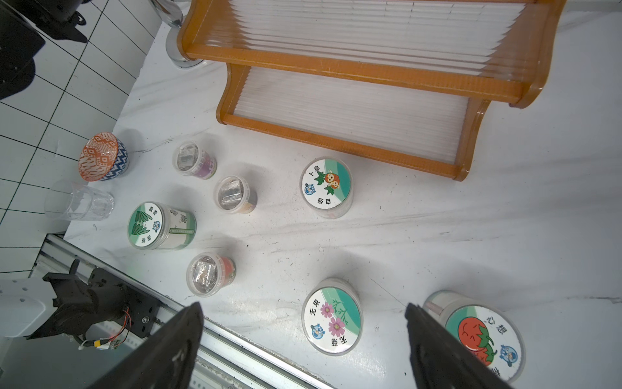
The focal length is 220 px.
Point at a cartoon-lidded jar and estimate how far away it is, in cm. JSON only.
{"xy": [327, 189], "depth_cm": 33.4}
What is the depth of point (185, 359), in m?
0.084
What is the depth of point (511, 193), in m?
0.351
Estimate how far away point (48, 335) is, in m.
0.336
